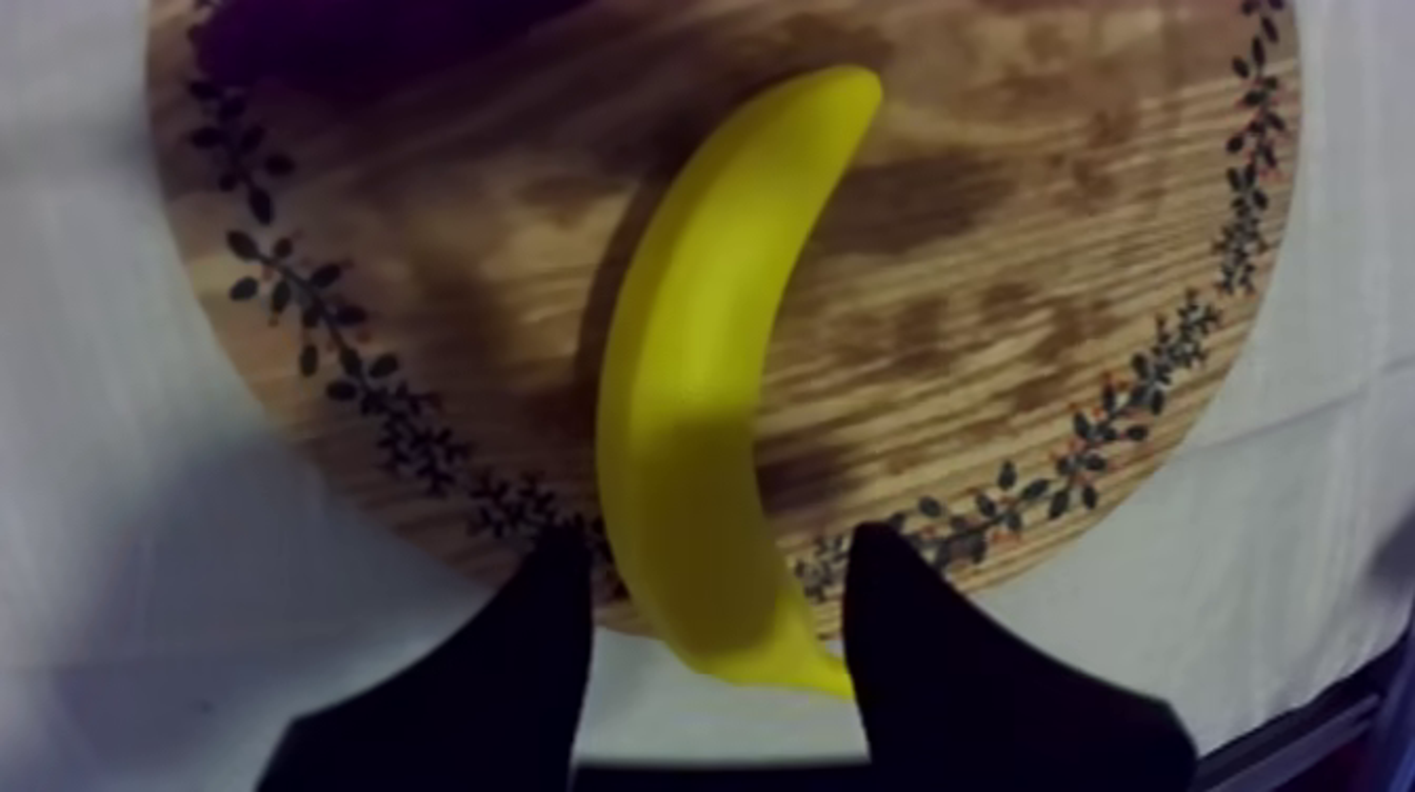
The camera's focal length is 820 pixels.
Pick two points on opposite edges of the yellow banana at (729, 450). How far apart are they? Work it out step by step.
Real span ≈ 13.3 cm
Opposite edges: (719, 680), (745, 105)
Span in the image = √((745 - 719)² + (680 - 105)²) = 576 px
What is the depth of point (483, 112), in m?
0.18
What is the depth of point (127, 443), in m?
0.18
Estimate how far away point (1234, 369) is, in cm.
23.3
